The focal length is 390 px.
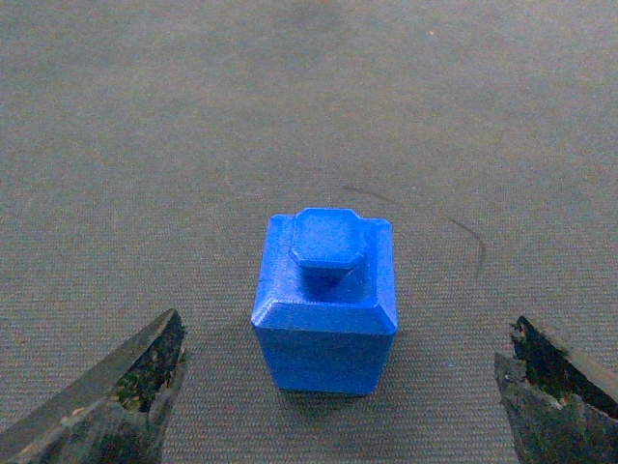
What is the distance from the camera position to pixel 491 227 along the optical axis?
0.233 m

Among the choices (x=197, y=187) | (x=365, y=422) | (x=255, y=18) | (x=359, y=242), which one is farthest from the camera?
(x=255, y=18)

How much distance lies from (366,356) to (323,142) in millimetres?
188

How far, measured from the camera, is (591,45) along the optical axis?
0.380m

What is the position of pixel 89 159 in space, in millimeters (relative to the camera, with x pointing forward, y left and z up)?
(271, 159, 58)

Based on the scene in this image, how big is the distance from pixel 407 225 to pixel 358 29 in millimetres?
269

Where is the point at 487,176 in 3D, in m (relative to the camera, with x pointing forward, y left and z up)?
(0.262, -0.114, 0.044)

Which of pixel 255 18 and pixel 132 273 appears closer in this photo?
pixel 132 273

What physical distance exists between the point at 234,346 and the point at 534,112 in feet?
0.950

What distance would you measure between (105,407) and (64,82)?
14.23 inches

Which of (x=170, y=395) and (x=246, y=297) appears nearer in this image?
(x=170, y=395)

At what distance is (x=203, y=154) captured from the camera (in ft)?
0.898

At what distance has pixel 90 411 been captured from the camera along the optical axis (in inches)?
2.52

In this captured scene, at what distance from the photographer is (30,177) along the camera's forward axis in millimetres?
260

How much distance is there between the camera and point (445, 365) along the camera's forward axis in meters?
0.180

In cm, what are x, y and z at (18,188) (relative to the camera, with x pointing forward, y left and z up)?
(25.3, 19.4, 3.4)

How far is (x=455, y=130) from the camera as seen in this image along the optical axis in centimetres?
29.4

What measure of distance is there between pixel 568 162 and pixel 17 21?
523mm

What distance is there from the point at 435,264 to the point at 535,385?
0.131m

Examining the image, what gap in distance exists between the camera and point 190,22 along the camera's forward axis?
0.407 meters

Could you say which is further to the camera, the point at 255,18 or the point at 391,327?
the point at 255,18

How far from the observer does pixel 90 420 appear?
6.4 centimetres

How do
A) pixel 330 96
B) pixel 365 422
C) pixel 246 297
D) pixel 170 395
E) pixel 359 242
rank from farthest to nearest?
pixel 330 96 > pixel 246 297 > pixel 365 422 > pixel 359 242 > pixel 170 395
